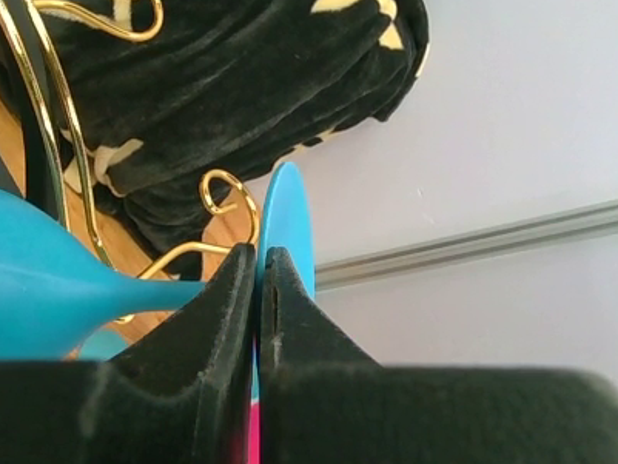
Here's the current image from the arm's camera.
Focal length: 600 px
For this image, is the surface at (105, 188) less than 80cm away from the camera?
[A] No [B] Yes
B
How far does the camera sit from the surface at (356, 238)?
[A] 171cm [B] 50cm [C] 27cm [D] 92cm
D
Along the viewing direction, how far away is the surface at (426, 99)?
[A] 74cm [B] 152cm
A
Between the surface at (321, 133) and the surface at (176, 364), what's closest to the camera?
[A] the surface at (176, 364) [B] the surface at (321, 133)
A
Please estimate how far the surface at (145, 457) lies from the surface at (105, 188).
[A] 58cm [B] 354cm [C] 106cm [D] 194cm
A
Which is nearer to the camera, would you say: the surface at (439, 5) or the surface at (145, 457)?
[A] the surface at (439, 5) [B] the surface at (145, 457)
B
